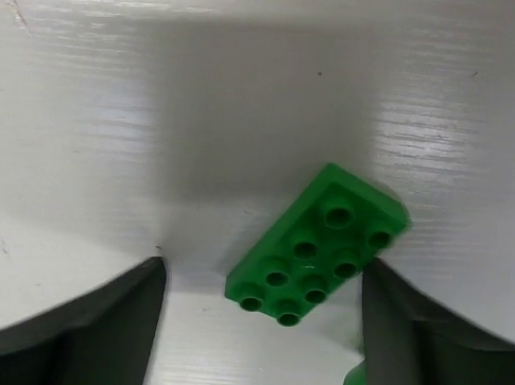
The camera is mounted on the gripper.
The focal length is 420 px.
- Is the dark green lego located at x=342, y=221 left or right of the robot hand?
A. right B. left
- A
